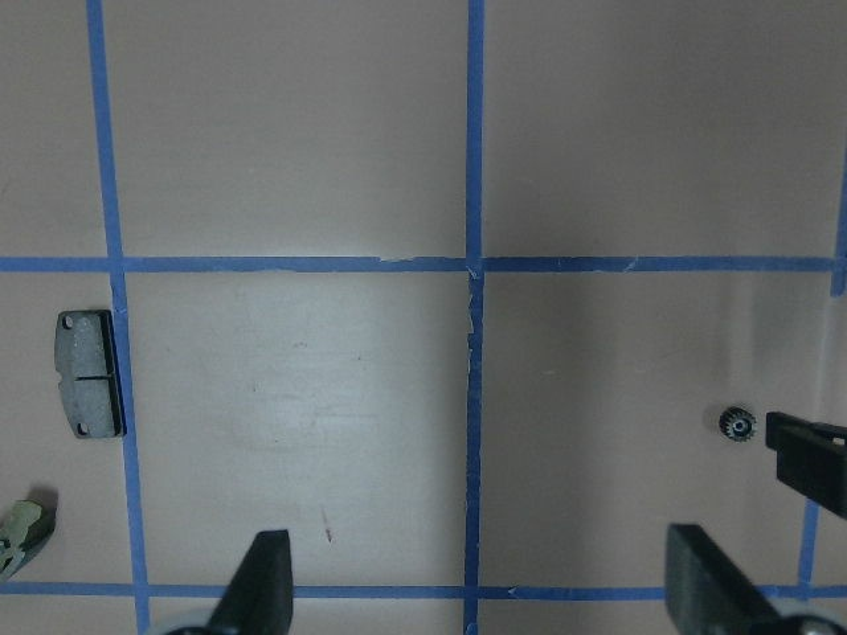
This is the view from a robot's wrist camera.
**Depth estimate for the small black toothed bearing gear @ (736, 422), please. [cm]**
41.7 centimeters

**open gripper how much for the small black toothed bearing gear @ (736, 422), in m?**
0.024 meters

